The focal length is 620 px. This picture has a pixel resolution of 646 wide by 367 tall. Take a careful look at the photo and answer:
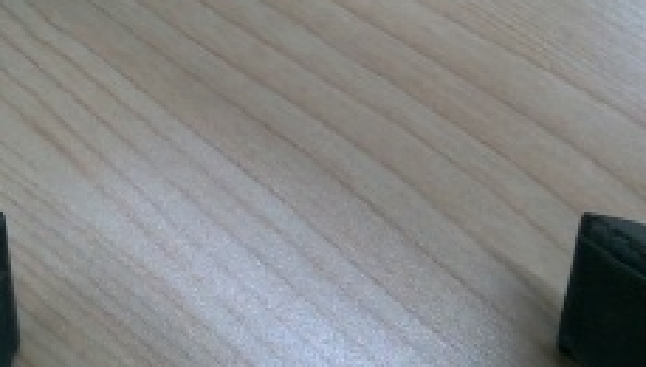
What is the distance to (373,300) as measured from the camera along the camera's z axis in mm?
105

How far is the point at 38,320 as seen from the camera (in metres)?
0.095

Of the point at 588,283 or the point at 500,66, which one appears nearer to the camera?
the point at 588,283

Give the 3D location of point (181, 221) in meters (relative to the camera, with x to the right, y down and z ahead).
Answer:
(-0.025, 0.007, 0.107)

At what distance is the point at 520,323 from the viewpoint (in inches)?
4.19

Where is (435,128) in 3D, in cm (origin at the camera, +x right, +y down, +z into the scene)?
(2.1, -1.1, 12.4)

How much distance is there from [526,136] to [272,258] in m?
0.056

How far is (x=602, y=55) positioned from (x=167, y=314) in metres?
0.104

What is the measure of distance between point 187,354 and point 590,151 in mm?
85

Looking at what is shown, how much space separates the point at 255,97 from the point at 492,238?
0.052m

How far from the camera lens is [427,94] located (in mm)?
128

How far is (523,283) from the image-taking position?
0.361ft

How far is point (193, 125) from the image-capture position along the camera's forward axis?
0.386 ft

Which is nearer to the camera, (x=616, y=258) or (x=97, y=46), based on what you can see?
(x=616, y=258)

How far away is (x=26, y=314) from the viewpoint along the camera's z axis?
3.76 inches

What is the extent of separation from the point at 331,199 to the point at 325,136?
0.014 m

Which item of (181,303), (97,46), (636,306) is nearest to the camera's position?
(636,306)

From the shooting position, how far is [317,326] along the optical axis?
10.1 centimetres

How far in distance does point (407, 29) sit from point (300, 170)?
0.043 m

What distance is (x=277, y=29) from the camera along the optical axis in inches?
5.20

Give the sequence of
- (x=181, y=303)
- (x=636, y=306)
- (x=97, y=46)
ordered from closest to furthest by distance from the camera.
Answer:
(x=636, y=306)
(x=181, y=303)
(x=97, y=46)

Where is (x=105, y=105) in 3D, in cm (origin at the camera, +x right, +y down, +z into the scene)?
(-4.3, -1.5, 11.8)

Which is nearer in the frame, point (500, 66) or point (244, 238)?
point (244, 238)
